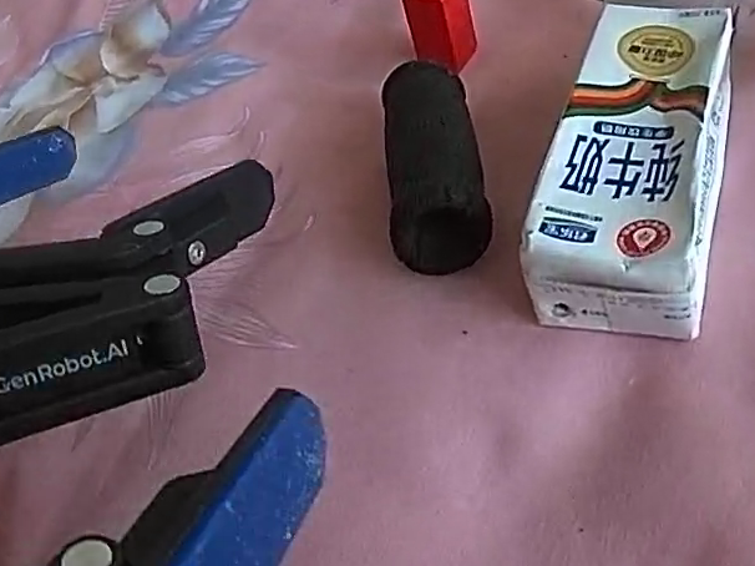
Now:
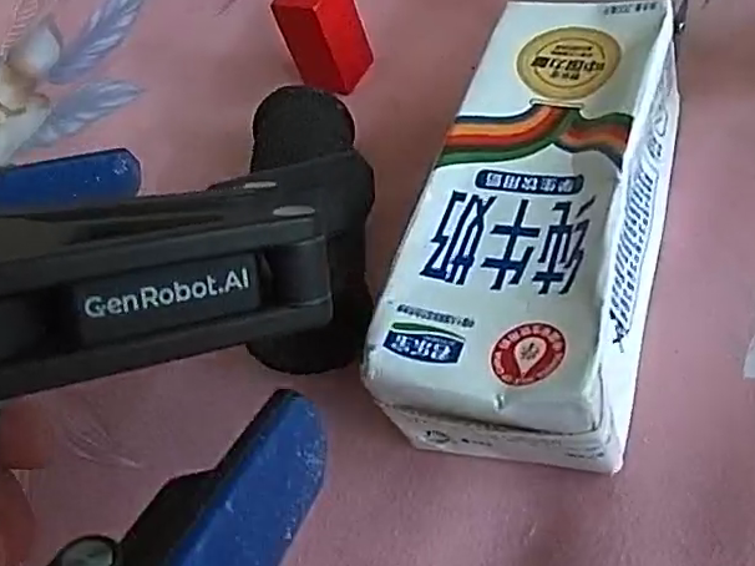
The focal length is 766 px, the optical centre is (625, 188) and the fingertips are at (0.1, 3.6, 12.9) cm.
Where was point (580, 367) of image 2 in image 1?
[681, 245]
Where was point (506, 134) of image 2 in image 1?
[613, 97]
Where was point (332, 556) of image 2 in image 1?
[476, 403]
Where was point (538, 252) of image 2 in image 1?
[644, 175]
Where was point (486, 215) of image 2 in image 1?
[603, 151]
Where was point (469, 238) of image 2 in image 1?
[592, 165]
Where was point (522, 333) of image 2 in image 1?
[638, 225]
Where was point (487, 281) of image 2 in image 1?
[609, 193]
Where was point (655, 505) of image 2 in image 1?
[722, 358]
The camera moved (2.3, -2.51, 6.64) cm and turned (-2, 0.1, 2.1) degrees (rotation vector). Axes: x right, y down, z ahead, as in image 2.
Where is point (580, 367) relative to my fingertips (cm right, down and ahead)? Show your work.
Same point in image 1: (681, 245)
Lens distortion: small
Corrected for the turn = (681, 245) rotated by (2, -0.1, -2.1) degrees = (681, 216)
Disparity in y = 216 - 367 = -151 px
Pixels from centre = 216 - 188 = 28 px
Depth = (focal length * move down - pixels from centre * move ahead) / disparity = (766 * (-2.51) - 28 * 6.64) / (-151) = (-1922.66 - 185.92) / (-151) = -2108.58 / (-151) = 14.0 cm
Right of the camera = (x - centre x) * depth / focal length = (580 - 625) * 14.0 / 766 = -0.8 cm
Down from the camera = (y - centre y) * depth / focal length = (367 - 188) * 14.0 / 766 = 3.3 cm
Offset = (right, down, depth) - fingertips = (-0.8, 3.3, 14.0) - (0.1, 3.6, 12.9) = (-0.9, -0.3, 1.1) cm
Between the fingers? maybe
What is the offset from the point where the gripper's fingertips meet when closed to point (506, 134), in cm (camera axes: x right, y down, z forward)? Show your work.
Same point in image 1: (613, 97)
Lens distortion: small
Corrected for the turn = (613, 97) rotated by (2, -0.1, -2.1) degrees = (608, 70)
Disparity in x = 608 - 506 = 102 px
Pixels from centre = 608 - 625 = -17 px
Depth = (focal length * move right - pixels from centre * move ahead) / disparity = (766 * 2.3 - (-17) * 6.64) / 102 = (1761.8 - (-112.88)) / 102 = 1874.68 / 102 = 18.4 cm
Right of the camera = (x - centre x) * depth / focal length = (506 - 625) * 18.4 / 766 = -2.9 cm
Down from the camera = (y - centre y) * depth / focal length = (134 - 188) * 18.4 / 766 = -1.3 cm
Offset = (right, down, depth) - fingertips = (-2.9, -1.3, 18.4) - (0.1, 3.6, 12.9) = (-3.0, -4.9, 5.5) cm
Between the fingers? no
